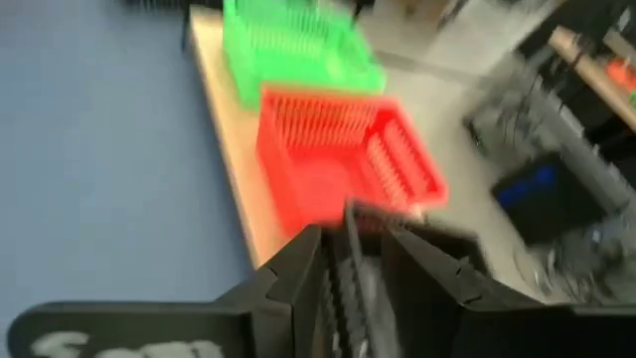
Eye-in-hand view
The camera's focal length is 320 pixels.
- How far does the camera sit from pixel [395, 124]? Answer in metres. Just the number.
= 0.31
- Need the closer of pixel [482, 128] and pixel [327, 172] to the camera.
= pixel [327, 172]
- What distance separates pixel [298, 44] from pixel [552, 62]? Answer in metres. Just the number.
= 2.64
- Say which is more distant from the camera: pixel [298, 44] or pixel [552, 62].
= pixel [552, 62]
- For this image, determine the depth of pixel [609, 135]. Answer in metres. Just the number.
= 2.18
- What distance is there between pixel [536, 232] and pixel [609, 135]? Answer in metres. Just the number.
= 0.91
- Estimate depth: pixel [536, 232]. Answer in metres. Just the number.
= 1.98
